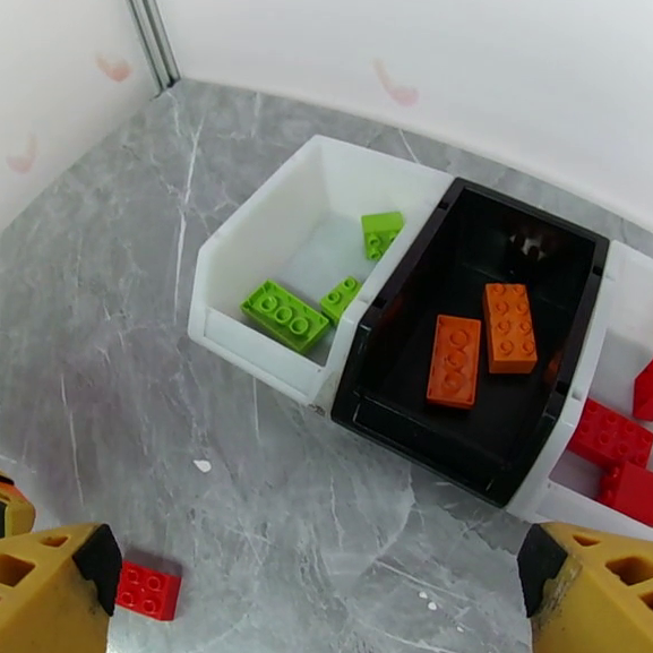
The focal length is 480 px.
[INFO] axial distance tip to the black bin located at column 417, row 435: 14.5 cm
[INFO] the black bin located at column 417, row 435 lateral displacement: 5.6 cm to the right
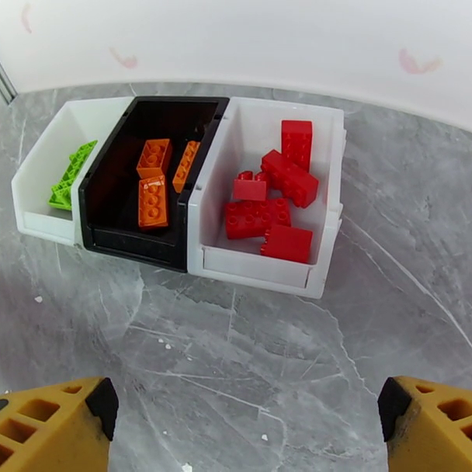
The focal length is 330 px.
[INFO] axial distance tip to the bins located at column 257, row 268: 17.3 cm
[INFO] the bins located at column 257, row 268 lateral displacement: 0.8 cm to the right
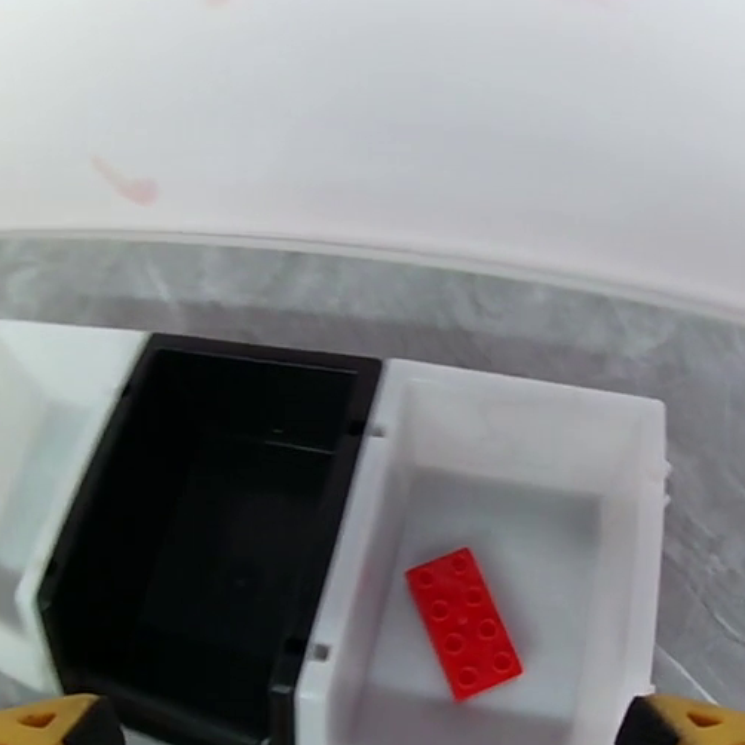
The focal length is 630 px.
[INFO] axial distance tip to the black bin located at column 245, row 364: 20.2 cm
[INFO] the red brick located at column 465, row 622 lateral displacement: 4.2 cm to the right
